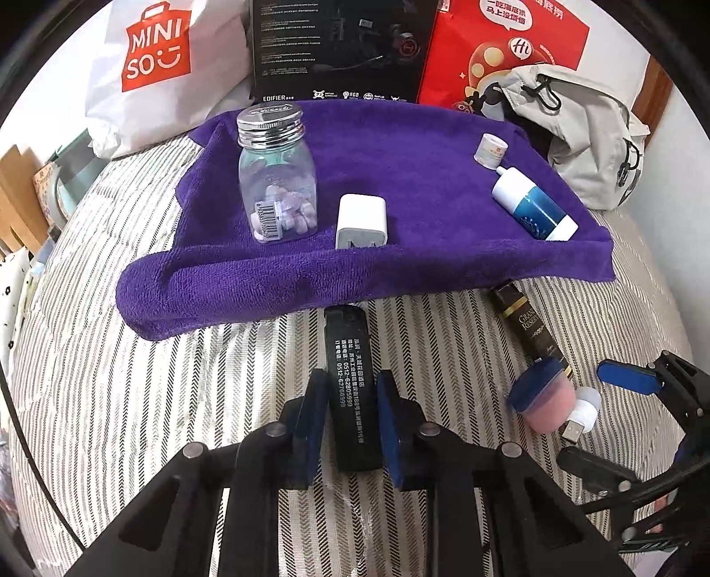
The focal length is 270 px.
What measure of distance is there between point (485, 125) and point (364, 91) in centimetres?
15.6

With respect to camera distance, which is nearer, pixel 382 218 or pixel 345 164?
pixel 382 218

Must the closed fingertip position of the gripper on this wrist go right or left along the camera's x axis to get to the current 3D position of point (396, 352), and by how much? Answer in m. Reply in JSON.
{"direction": "right", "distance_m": 0.024}

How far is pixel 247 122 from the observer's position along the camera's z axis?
9.1 centimetres

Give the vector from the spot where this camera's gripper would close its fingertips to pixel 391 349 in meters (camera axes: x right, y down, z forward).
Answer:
(0.021, -0.014, 0.007)

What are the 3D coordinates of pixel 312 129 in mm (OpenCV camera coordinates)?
(-37, -173, 222)

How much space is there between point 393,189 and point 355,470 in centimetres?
18.6

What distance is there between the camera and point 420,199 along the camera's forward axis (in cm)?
19.0

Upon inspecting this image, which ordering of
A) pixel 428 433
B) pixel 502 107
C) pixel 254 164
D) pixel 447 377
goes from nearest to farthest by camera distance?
pixel 428 433 < pixel 254 164 < pixel 447 377 < pixel 502 107

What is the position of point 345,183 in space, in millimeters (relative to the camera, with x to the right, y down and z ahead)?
(-4, -93, 191)

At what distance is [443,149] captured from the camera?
0.783 feet

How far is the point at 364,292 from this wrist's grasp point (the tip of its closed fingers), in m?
0.04

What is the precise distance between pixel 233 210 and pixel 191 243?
5.5cm

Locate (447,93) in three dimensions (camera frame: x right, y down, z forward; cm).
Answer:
(12.2, -27.1, 25.0)

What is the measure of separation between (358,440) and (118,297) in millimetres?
135

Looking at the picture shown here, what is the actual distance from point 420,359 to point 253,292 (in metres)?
0.09

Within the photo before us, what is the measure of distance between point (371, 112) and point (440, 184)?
0.363 ft

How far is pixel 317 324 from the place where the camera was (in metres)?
0.14

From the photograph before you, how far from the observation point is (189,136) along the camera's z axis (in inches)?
7.35

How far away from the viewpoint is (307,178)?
12.7 centimetres

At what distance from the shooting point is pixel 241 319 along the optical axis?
0.13m

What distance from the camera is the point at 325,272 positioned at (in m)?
0.12

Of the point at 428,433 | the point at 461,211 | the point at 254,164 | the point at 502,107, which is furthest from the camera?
the point at 502,107

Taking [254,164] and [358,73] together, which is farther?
[358,73]

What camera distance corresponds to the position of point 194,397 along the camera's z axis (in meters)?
0.12

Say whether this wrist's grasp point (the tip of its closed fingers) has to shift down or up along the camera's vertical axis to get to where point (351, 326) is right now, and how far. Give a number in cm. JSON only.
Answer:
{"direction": "up", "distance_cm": 2.6}

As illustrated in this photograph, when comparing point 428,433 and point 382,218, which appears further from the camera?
point 382,218
